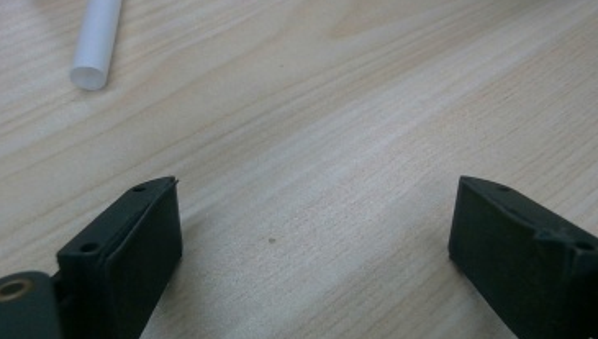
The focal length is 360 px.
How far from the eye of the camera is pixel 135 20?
14.9 centimetres

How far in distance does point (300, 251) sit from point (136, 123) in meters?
0.07

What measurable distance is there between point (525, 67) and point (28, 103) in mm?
188

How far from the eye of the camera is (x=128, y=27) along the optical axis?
0.480ft

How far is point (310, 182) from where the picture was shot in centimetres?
11.3

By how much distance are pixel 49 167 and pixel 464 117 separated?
14.2 centimetres

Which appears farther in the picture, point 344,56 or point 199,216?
point 344,56

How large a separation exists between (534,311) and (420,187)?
52 millimetres

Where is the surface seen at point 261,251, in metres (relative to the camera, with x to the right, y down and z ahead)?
(-0.011, 0.023, 0.101)

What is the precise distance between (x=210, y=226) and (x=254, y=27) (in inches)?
3.50

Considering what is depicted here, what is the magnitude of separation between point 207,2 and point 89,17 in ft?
0.16

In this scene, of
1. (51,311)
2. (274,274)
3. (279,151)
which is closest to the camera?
(51,311)

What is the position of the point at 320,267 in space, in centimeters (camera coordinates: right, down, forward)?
(0.6, 2.8, 10.0)

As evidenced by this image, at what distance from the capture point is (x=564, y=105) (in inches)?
5.23

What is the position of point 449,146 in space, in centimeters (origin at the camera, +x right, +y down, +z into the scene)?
(5.1, -0.8, 12.2)

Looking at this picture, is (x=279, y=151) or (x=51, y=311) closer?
(x=51, y=311)

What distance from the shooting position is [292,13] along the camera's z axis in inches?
6.04

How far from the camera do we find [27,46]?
0.457 feet

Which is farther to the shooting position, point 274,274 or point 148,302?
point 274,274

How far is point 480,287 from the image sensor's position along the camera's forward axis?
81 millimetres

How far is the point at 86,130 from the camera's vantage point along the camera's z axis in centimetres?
12.0

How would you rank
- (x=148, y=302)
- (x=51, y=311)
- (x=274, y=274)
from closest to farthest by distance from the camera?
(x=51, y=311) → (x=148, y=302) → (x=274, y=274)

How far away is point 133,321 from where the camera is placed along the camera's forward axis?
6.6 cm
